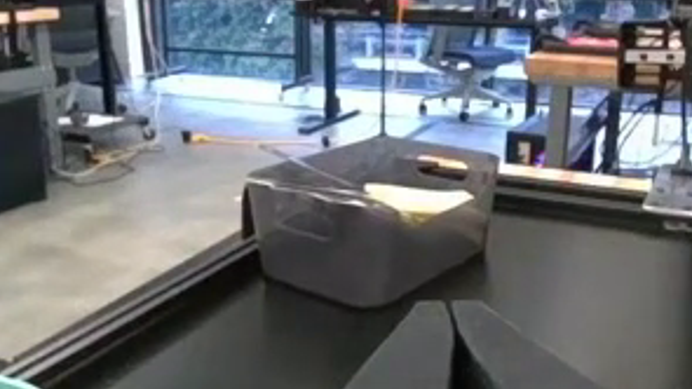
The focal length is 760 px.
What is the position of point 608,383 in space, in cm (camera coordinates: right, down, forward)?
(16.0, 11.5, 45.3)

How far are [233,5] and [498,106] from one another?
6.385 feet

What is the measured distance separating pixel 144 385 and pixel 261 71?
4.769 meters

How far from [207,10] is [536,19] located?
7.643 feet

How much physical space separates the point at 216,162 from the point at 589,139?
2082 millimetres

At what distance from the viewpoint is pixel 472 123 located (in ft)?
13.771

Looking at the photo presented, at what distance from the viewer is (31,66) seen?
3735 mm

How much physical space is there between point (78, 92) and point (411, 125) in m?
1.928

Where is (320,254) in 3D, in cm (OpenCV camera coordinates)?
(-1.8, 4.4, 56.4)

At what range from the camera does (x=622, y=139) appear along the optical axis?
2.996 meters

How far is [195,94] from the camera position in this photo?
5.351 metres

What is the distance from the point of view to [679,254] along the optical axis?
0.646 metres

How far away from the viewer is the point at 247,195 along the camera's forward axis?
0.653 meters

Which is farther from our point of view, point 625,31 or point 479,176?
point 479,176

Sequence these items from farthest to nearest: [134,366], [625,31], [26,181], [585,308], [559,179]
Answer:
[26,181] → [559,179] → [625,31] → [585,308] → [134,366]

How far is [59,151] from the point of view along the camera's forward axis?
372.9 cm

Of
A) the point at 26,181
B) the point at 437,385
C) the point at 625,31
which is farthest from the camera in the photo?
the point at 26,181

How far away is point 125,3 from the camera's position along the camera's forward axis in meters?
4.960

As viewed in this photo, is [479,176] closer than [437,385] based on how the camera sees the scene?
No

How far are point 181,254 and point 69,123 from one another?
154.9cm

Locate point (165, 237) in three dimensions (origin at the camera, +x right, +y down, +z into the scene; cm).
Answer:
(-71.3, 17.3, 304.8)

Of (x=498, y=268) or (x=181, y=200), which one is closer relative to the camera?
(x=498, y=268)

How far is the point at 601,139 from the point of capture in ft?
9.732
